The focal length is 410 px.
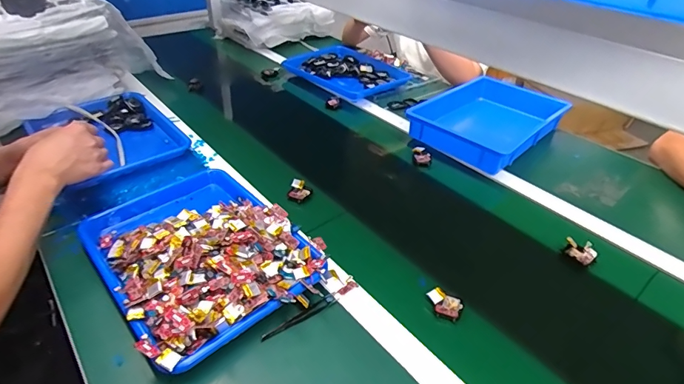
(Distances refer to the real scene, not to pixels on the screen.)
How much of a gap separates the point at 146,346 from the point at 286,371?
161mm

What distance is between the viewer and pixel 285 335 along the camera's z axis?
530 mm

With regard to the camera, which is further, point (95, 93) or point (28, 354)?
point (95, 93)

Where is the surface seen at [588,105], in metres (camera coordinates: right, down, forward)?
(1.290, -0.454, 2.154)

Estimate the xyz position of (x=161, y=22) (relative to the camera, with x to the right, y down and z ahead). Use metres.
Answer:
(-0.861, -0.807, 1.958)

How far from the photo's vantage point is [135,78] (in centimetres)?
115.8

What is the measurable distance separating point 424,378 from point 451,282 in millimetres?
981

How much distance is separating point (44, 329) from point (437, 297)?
1.989 feet

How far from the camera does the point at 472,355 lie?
1.747ft

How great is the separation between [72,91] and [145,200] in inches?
17.64

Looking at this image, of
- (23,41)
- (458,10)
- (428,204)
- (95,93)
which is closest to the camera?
(458,10)

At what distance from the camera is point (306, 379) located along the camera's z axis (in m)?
0.497

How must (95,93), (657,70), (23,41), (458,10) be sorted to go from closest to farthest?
(657,70), (458,10), (23,41), (95,93)

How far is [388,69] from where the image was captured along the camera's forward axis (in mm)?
1192

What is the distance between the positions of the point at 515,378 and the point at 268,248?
13.95 inches

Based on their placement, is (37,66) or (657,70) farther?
(37,66)

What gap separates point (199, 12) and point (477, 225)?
1563mm

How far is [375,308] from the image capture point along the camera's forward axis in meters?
0.580

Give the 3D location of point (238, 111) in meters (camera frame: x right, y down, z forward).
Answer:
(-0.362, -0.284, 1.450)

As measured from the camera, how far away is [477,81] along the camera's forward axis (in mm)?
1048

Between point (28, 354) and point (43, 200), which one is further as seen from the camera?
point (28, 354)

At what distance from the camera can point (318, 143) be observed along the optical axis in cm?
169.8

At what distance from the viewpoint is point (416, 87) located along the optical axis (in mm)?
1139
